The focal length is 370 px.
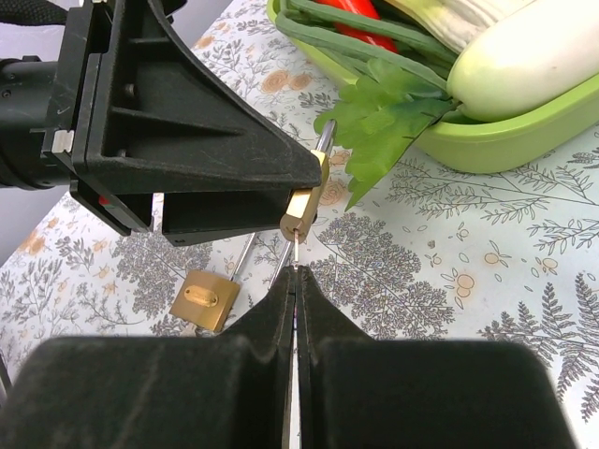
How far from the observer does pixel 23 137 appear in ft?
0.494

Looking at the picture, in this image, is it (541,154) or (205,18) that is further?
(205,18)

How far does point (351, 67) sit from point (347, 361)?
281mm

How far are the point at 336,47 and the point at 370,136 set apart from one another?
3.63 inches

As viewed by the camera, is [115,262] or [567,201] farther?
[115,262]

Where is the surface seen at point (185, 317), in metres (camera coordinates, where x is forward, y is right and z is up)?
(0.322, -0.100, -0.078)

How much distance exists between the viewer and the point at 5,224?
1.842 ft

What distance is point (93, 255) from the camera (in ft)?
1.473

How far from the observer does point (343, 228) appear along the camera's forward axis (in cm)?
31.4

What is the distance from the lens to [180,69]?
0.152 m

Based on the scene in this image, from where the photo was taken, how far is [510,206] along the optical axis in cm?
26.2

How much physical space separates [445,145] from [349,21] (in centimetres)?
17.1

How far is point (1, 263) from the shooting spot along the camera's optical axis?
57.1 cm

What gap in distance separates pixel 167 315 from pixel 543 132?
1.100 ft

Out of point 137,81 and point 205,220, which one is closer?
point 137,81

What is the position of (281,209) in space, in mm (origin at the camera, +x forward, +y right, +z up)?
(175, -9, 9)

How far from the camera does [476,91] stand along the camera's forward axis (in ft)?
0.674
